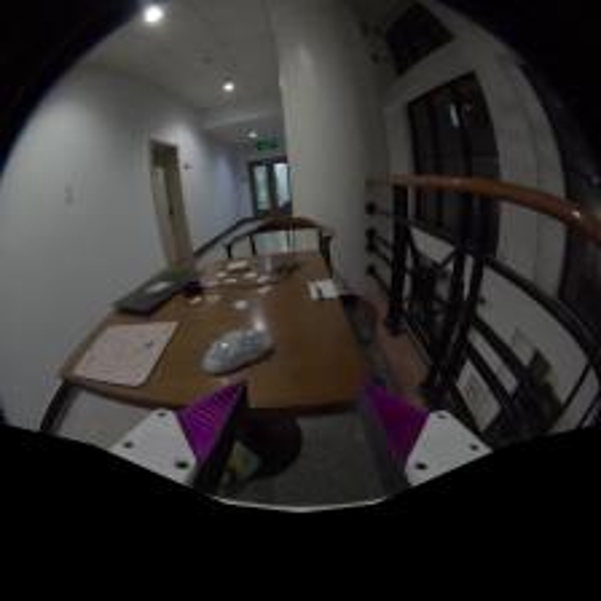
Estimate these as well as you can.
Query: At which pixel can you see a wooden table, and how far away, in cm?
Result: (301, 355), 38 cm
Query: Which is nearest the camera out of the spot at pixel (224, 425) and the pale mouse mat?
Result: the spot at pixel (224, 425)
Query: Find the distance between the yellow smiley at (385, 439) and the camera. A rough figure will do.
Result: I don't see a yellow smiley.
